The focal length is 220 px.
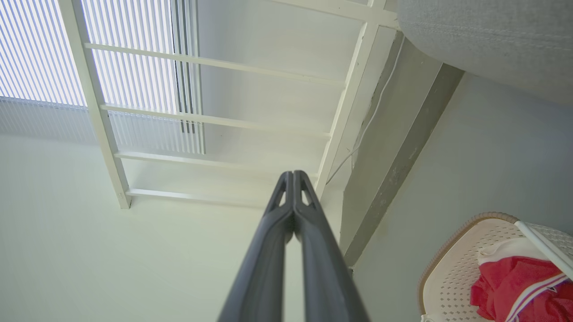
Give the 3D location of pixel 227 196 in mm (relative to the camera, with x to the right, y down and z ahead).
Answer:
(-286, 171, 1040)

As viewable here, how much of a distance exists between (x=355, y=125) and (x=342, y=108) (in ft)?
0.970

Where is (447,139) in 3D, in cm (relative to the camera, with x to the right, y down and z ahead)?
(43.7, -5.7, 59.6)

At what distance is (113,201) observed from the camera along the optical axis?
3.169ft

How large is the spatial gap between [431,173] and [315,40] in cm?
62.6

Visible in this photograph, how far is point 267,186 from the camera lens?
1.068 m

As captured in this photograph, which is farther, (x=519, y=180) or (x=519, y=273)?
(x=519, y=180)

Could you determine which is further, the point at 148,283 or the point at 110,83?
the point at 148,283

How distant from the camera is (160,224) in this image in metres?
0.969

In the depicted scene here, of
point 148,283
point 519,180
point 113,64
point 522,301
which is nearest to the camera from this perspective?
point 522,301

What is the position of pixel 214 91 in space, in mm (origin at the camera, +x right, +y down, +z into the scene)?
(-312, -295, 931)

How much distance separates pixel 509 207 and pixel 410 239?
32.0 cm

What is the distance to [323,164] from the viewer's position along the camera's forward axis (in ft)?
2.876

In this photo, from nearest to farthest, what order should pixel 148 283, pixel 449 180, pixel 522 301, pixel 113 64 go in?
pixel 522 301 < pixel 449 180 < pixel 113 64 < pixel 148 283

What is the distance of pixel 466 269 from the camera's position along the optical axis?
1.393 ft

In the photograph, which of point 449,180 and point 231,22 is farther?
point 231,22

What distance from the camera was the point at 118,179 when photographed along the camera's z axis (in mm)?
890

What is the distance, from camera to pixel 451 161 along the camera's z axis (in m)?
0.576

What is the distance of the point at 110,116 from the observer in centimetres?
85.6

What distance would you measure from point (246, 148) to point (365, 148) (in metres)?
0.549

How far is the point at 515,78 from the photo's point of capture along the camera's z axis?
0.649 ft

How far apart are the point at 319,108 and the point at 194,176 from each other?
2.169ft

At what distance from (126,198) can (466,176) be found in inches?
48.76
